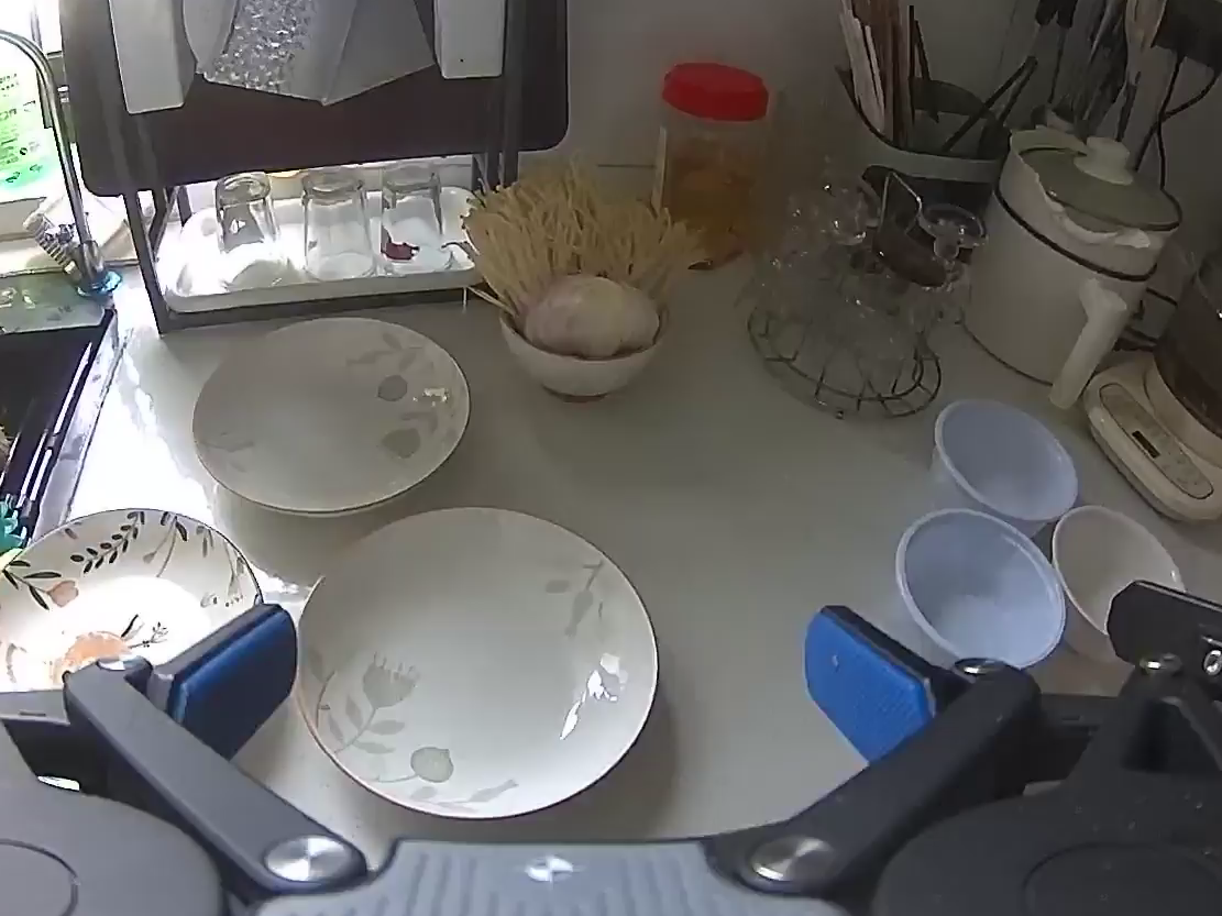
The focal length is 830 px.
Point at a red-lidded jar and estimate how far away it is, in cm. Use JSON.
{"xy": [716, 107], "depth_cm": 65.3}
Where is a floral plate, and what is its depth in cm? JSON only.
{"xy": [111, 584], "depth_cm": 44.6}
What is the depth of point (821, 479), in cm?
56.1
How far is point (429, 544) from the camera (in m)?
0.462
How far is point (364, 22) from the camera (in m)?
0.512
